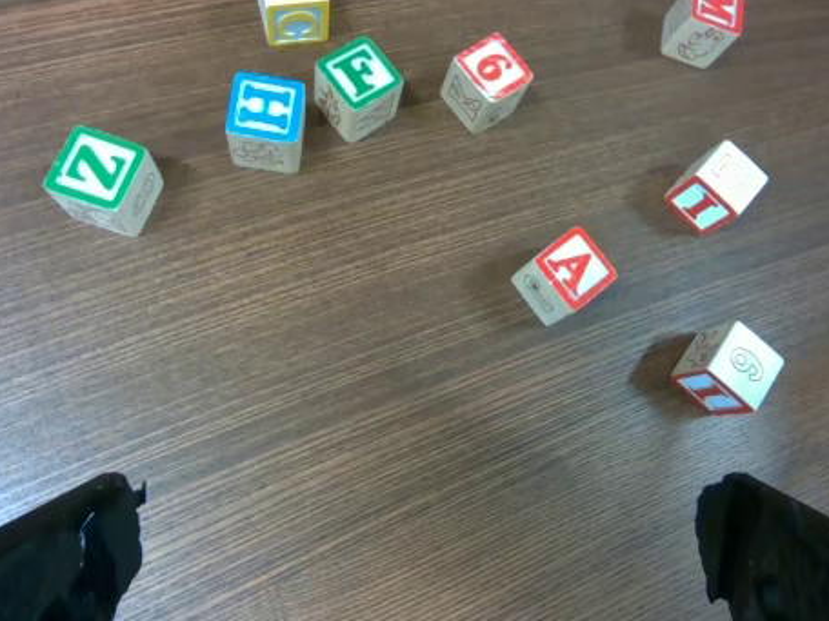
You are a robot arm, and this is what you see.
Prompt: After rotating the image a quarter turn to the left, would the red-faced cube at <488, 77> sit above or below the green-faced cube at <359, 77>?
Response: Above

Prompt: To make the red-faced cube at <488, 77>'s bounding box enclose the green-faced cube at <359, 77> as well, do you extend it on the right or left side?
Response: Left

